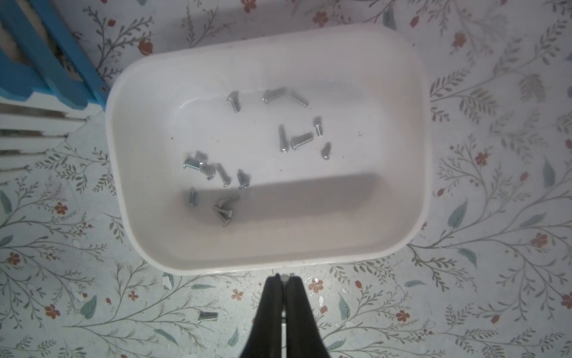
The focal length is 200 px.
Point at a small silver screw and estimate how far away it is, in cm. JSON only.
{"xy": [281, 128], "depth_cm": 21.1}
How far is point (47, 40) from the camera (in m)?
0.189
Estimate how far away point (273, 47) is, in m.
0.147
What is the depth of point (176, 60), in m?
0.149
